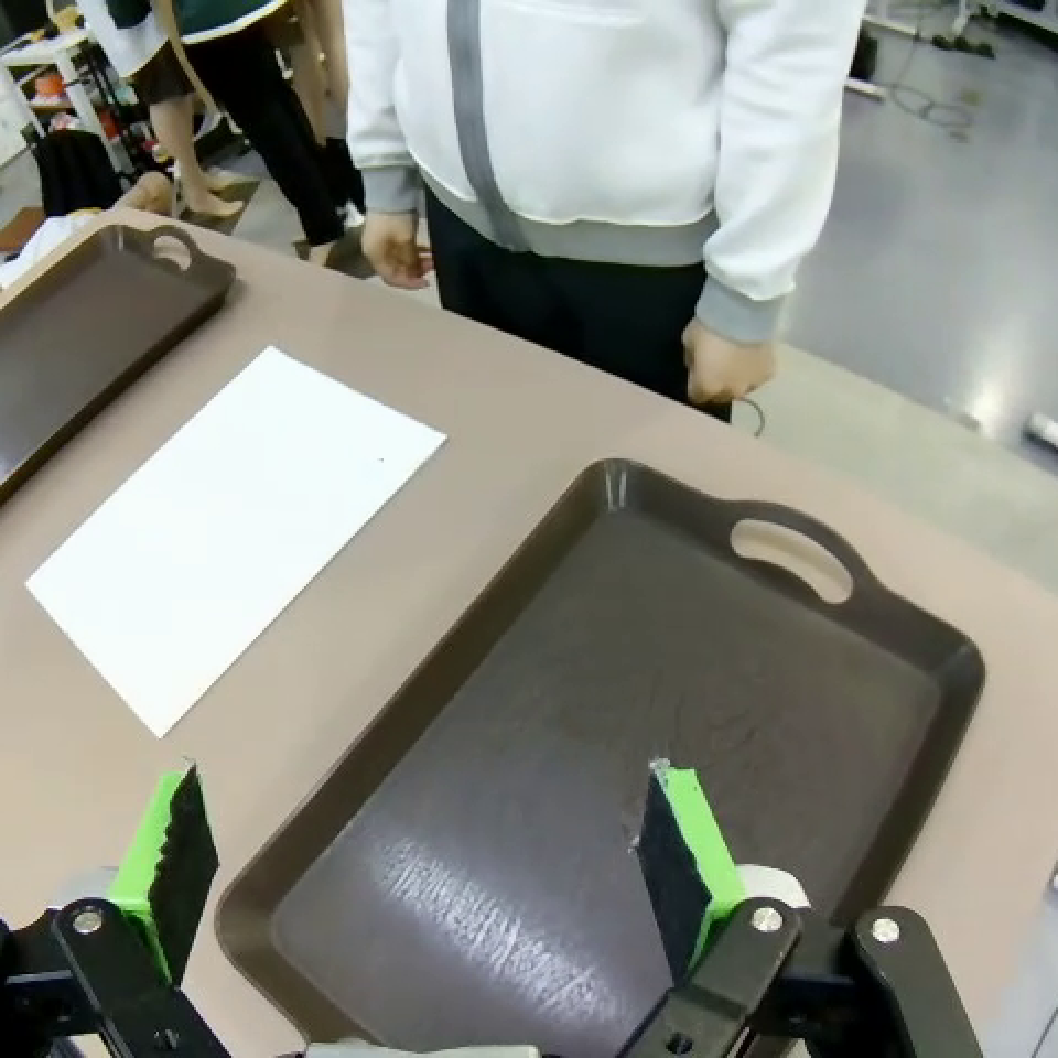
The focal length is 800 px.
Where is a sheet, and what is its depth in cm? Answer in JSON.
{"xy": [239, 527], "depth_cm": 58.2}
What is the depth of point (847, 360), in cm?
171.8
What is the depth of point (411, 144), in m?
0.70
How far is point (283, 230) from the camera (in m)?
2.40
